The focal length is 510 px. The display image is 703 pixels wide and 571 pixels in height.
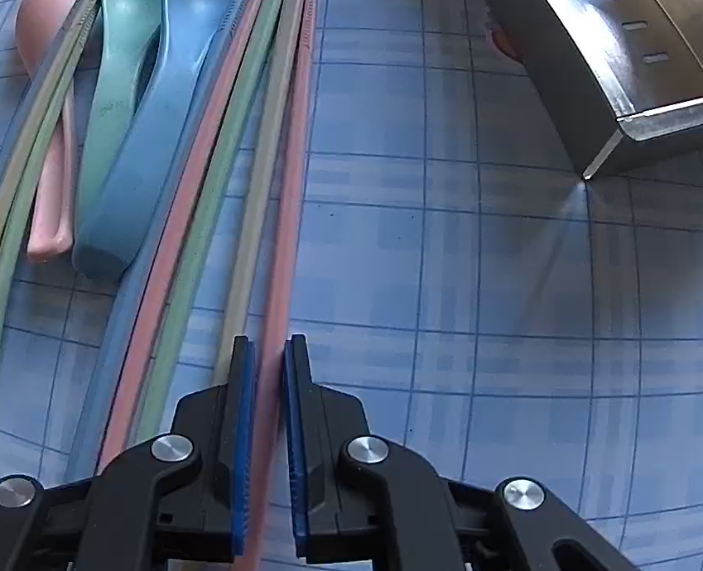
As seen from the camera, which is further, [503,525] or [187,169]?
[187,169]

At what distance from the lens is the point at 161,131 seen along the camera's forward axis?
129 millimetres

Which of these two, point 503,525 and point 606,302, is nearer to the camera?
point 503,525

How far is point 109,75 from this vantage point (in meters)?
0.14

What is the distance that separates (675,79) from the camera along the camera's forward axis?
0.15 meters

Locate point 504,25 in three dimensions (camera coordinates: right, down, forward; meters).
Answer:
(0.056, -0.087, 0.155)

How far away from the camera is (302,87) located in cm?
15.2

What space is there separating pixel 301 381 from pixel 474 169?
8.1 cm

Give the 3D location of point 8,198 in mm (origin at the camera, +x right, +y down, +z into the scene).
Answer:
(-107, -25, 133)

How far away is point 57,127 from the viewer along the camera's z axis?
144 mm

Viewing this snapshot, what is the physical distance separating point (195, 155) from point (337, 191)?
0.04 m

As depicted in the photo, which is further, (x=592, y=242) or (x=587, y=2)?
(x=587, y=2)

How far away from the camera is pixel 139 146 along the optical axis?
0.411 ft

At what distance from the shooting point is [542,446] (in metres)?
0.13

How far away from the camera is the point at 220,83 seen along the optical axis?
0.14m

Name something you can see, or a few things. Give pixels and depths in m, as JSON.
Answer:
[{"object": "chopsticks", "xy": [187, 200], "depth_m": 0.133}, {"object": "metal tray", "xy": [676, 2], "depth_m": 0.151}]

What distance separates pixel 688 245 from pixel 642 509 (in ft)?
0.26

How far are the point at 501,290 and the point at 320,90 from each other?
83 millimetres
